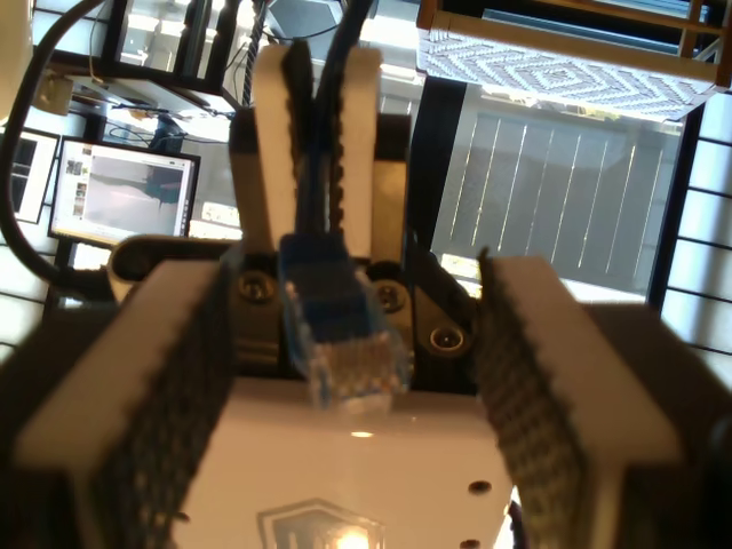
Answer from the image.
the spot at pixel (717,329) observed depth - 90.6 in
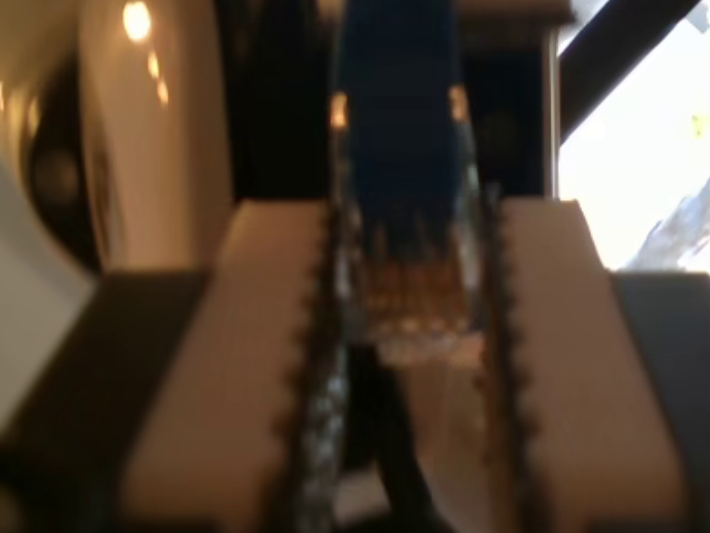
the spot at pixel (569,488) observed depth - 2.8 in
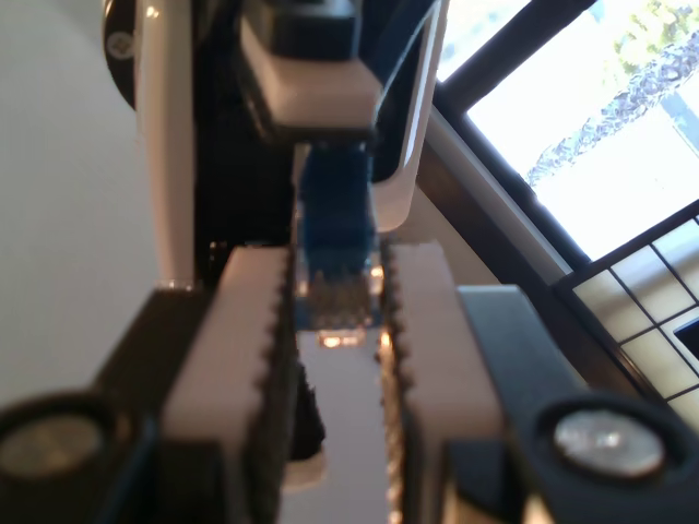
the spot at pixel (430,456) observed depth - 2.9 in
